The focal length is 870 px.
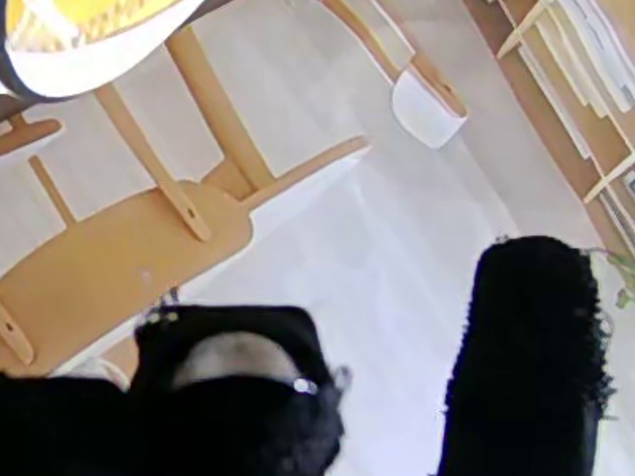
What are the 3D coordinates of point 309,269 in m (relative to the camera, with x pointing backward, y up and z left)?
(-0.500, -0.019, 0.007)

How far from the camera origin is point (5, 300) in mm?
402

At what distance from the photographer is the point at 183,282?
438mm

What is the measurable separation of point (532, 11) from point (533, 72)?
36 mm

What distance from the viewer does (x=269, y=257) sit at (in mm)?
488

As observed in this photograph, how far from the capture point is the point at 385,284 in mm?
532

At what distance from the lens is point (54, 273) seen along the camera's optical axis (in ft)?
1.367

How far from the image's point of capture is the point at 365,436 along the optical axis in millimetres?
518

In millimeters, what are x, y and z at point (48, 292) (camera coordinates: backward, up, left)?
(-413, -27, 133)

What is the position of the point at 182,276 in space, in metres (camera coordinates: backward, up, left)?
(-0.438, -0.020, 0.069)

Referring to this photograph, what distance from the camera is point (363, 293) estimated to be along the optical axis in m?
0.523

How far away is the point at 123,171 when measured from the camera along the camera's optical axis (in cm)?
44.5

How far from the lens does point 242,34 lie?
49.2cm
